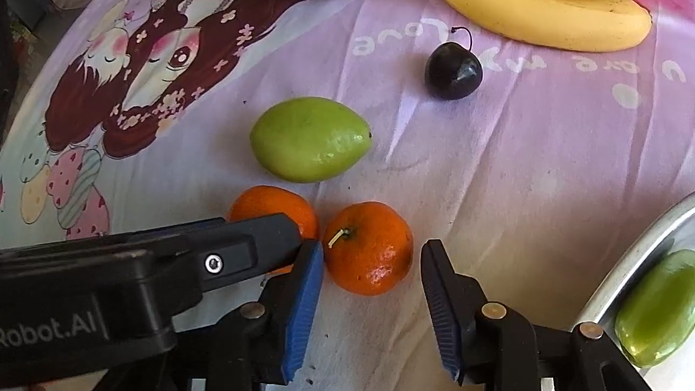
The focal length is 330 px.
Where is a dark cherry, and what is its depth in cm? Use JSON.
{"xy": [454, 70], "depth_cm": 15.0}
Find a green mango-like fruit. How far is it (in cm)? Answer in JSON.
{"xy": [307, 138], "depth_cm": 13.5}
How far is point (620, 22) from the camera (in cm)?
14.3
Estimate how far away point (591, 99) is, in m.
0.14
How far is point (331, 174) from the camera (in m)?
0.14
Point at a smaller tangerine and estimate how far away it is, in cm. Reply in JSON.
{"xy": [367, 241], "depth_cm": 11.6}
